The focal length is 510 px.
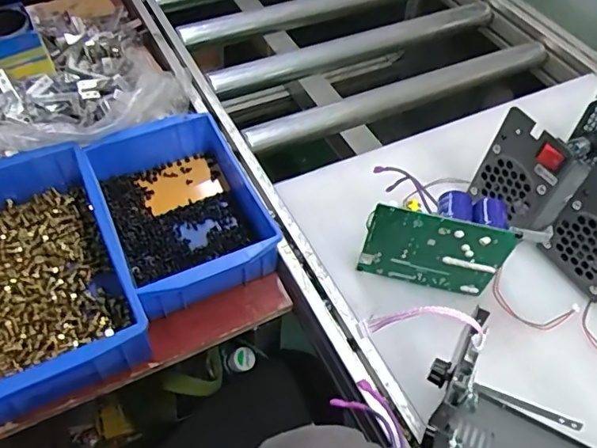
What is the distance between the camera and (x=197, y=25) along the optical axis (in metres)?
0.943

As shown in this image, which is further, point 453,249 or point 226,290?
point 226,290

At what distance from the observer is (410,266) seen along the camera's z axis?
561mm

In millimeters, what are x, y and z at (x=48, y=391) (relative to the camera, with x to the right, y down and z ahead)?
(-246, 165, 503)

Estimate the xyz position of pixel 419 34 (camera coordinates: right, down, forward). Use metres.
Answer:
(0.237, -0.373, 1.002)

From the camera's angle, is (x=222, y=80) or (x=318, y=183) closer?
(x=318, y=183)

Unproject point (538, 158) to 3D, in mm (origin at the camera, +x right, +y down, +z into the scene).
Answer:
(256, -70, 543)

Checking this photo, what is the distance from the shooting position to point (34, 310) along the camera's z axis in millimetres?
570

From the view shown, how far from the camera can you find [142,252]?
0.626 meters

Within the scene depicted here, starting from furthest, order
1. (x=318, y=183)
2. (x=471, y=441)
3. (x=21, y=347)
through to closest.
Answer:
(x=318, y=183)
(x=21, y=347)
(x=471, y=441)

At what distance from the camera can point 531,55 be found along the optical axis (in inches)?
36.41

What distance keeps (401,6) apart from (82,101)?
0.756 m

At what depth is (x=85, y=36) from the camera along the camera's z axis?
0.878m

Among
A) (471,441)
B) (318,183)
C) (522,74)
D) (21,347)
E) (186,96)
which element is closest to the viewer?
(471,441)

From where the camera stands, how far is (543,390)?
0.523 m

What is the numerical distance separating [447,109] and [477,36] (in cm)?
21.9

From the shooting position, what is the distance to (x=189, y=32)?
0.935 meters

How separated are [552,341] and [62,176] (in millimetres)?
618

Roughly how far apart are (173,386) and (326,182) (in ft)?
1.106

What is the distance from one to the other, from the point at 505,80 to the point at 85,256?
30.64 inches

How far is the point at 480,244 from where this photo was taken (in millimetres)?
508

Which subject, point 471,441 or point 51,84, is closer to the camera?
point 471,441

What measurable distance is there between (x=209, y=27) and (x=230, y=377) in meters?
0.629
